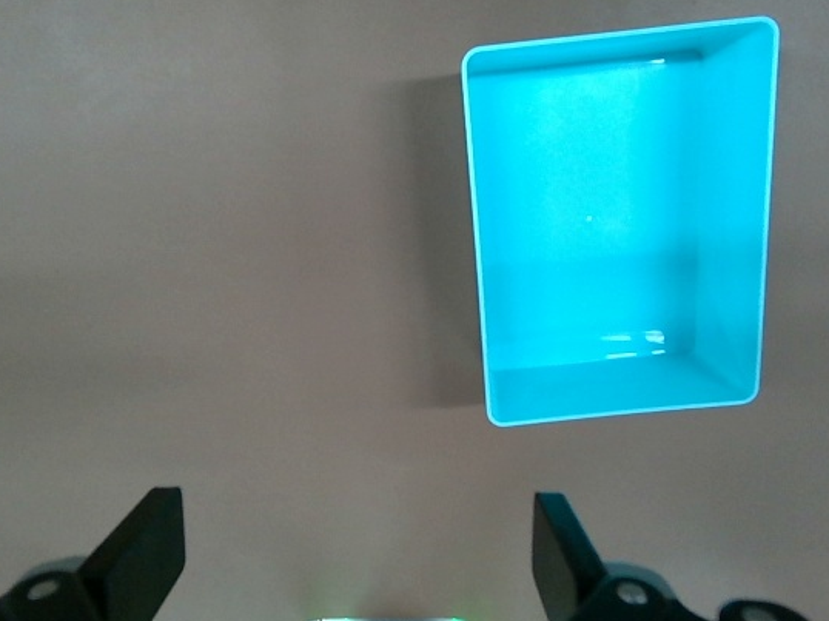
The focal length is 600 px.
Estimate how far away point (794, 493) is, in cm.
66.0
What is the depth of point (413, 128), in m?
0.56
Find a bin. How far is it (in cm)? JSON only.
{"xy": [731, 224], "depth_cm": 53.1}
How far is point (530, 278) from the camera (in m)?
0.60
